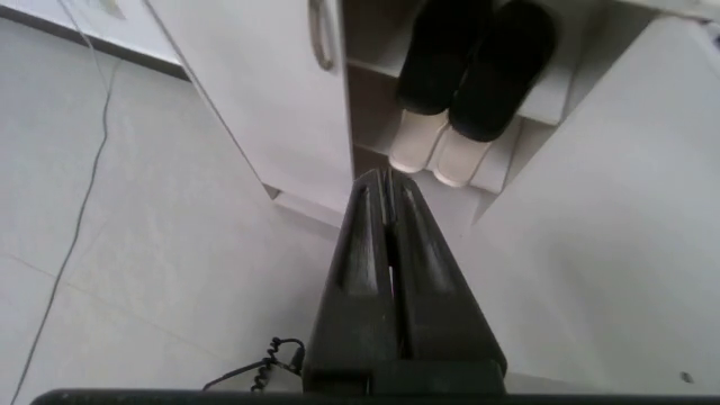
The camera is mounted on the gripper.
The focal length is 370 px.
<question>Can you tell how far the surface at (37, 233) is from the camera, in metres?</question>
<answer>1.153</answer>
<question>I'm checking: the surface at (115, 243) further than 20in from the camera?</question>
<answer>yes</answer>
